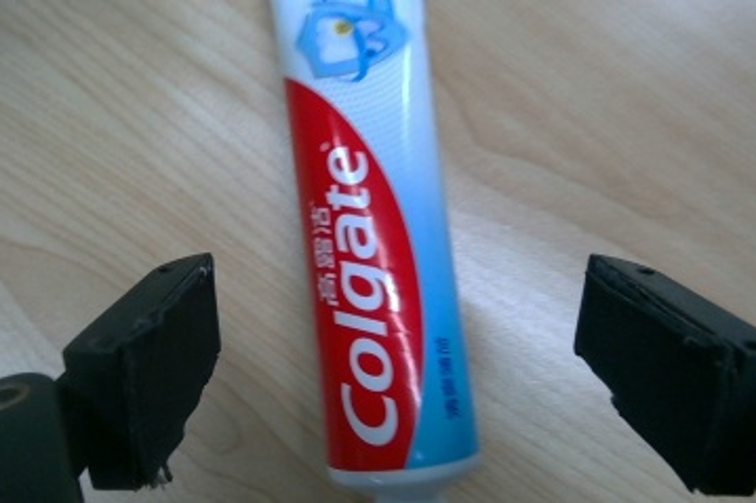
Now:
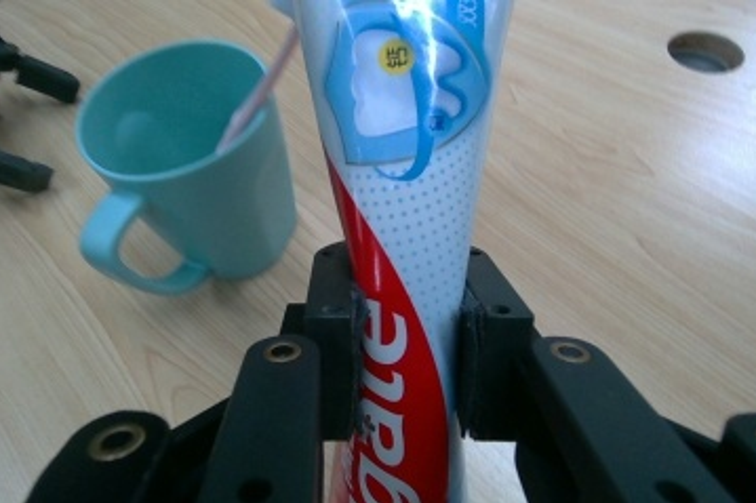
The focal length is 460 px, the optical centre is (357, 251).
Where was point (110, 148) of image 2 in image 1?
out of view
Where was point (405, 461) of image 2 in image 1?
moved
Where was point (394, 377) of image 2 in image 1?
moved
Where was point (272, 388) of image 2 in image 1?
on the gripper
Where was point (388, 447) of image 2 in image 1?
moved
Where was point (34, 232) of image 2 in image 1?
out of view
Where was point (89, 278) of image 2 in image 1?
out of view
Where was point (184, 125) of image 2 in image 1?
out of view
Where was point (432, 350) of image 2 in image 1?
moved
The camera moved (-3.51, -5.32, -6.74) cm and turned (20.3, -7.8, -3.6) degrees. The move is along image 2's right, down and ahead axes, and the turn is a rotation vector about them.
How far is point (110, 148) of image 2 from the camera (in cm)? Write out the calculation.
Same point in image 1: out of view, so can't triangulate
Depth ~ 21.7 cm
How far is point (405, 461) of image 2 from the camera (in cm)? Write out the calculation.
Same point in image 1: it moved, so can't triangulate
Depth ~ 8.4 cm
